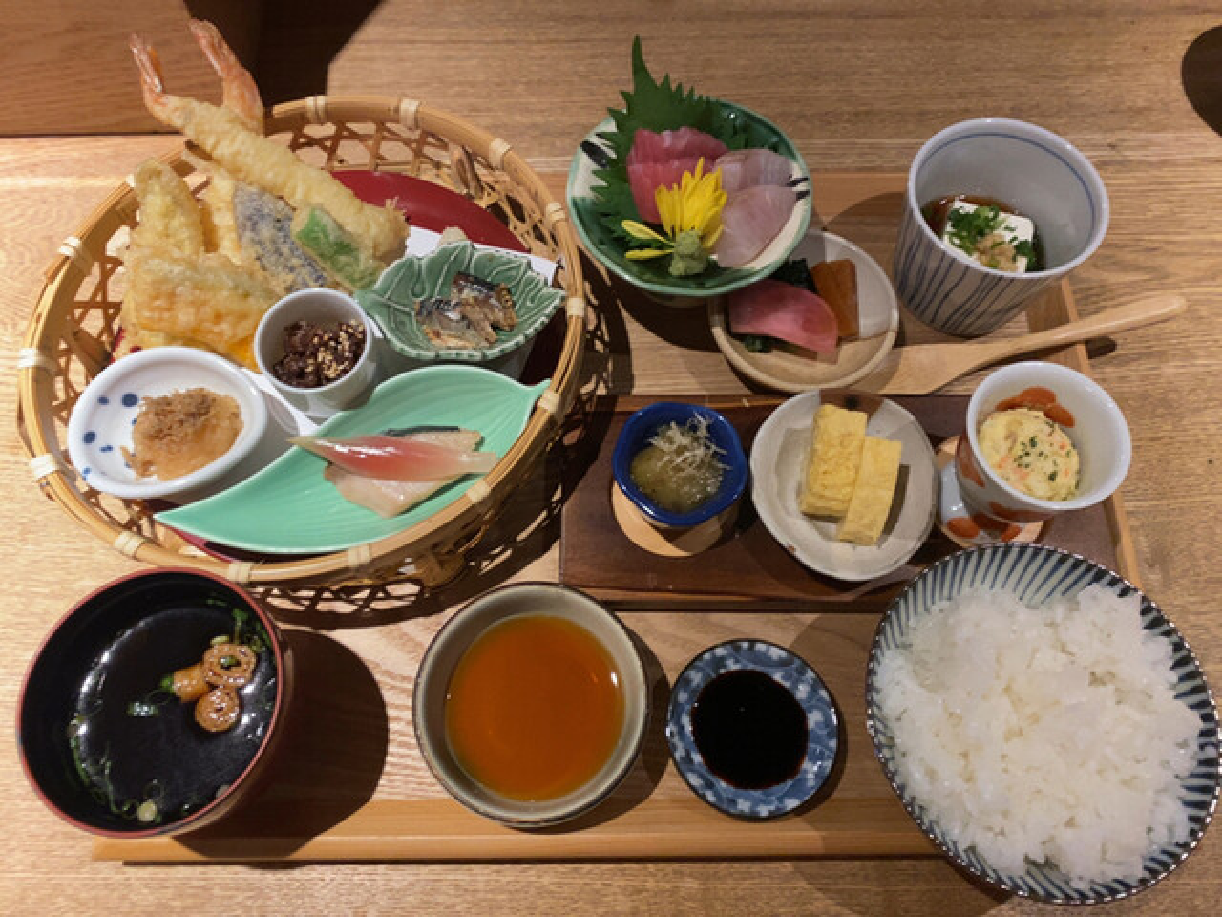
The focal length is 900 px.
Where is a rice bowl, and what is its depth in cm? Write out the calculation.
Position in the image: (1043, 725)
Endpoints: (913, 583), (1173, 866)
Size in the image = √((1173 - 913)² + (866 - 583)²) = 384 px
Physical size ≈ 12.8 cm
Distance = focal length × physical size / size in the image = 900 × 12.8 / 384 = 30.0 cm
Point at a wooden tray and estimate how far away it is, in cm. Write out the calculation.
Position in the image: (674, 618)
Endpoints: (94, 854), (1079, 365)
Size in the image = √((1079 - 94)² + (854 - 365)²) = 1100 px
Physical size ≈ 40.2 cm
Distance = focal length × physical size / size in the image = 900 × 40.2 / 1100 = 32.9 cm
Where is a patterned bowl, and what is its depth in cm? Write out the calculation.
Position in the image: (1037, 589)
Endpoints: (946, 558), (1156, 879)
Size in the image = √((1156 - 946)² + (879 - 558)²) = 384 px
Physical size ≈ 13.4 cm
Distance = focal length × physical size / size in the image = 900 × 13.4 / 384 = 31.4 cm
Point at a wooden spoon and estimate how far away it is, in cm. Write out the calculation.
Position in the image: (988, 352)
Endpoints: (854, 386), (1186, 302)
Size in the image = √((1186 - 854)² + (386 - 302)²) = 342 px
Physical size ≈ 14.8 cm
Distance = focal length × physical size / size in the image = 900 × 14.8 / 342 = 38.9 cm
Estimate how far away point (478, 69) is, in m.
0.47
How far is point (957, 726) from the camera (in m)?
0.30
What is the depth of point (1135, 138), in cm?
45.5
